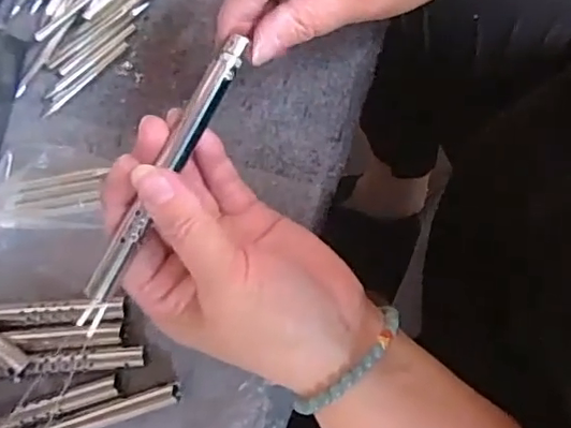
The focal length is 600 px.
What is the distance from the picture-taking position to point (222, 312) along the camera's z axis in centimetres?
24.1

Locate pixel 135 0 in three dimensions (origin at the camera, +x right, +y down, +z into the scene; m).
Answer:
(-0.082, -0.122, 0.335)

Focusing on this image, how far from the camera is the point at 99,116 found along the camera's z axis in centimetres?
34.0

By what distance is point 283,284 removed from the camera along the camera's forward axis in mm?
242

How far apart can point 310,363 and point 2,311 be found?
172 millimetres

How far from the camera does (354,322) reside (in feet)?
0.849

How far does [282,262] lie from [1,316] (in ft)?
0.536

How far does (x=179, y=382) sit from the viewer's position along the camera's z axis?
32.2cm

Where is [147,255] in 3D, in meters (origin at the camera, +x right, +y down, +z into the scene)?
(-0.056, 0.015, 0.264)

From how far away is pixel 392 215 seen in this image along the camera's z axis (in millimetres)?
787

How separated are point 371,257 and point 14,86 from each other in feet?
1.814

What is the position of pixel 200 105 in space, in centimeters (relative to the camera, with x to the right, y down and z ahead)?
(-3.5, -4.8, 26.1)

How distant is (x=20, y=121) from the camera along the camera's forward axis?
33.9 centimetres

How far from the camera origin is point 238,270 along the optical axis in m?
0.241

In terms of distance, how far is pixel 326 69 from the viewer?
0.325 meters
